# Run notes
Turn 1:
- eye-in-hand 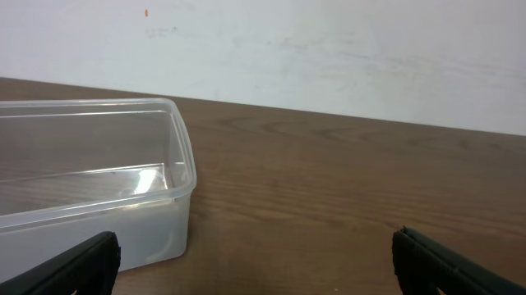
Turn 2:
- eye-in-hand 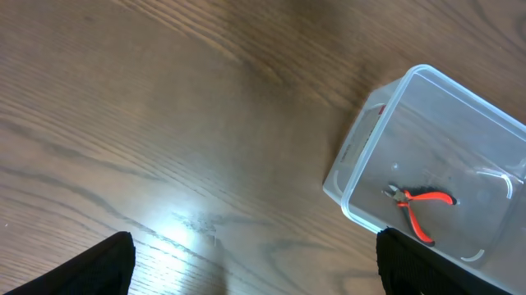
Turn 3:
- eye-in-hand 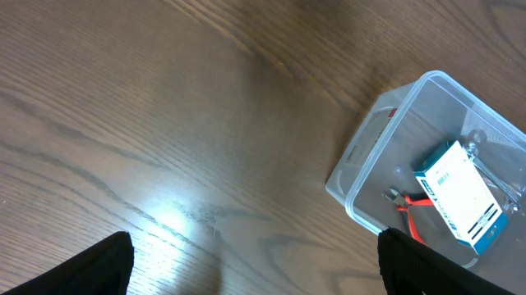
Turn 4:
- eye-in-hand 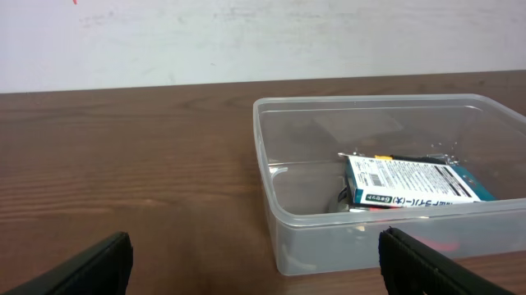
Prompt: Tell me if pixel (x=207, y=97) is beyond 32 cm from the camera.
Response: yes

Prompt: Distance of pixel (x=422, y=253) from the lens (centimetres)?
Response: around 7.2 cm

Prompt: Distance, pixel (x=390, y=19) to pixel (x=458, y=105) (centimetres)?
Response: around 32.4 cm

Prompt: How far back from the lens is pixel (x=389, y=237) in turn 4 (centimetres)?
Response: around 8.7 cm

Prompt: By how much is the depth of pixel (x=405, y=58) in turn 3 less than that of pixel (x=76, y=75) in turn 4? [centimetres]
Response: 15.2 cm

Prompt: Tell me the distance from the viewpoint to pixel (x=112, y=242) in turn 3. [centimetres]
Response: around 8.0 cm

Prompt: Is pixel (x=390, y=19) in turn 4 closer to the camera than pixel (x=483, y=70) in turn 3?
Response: no

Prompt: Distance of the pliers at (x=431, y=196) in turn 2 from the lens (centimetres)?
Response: around 39.0 cm

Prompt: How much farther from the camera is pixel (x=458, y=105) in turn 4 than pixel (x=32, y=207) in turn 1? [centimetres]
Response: 6.3 cm

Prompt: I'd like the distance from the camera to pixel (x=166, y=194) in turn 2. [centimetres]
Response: around 34.2 cm

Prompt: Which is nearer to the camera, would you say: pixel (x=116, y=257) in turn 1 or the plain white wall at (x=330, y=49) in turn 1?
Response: pixel (x=116, y=257) in turn 1

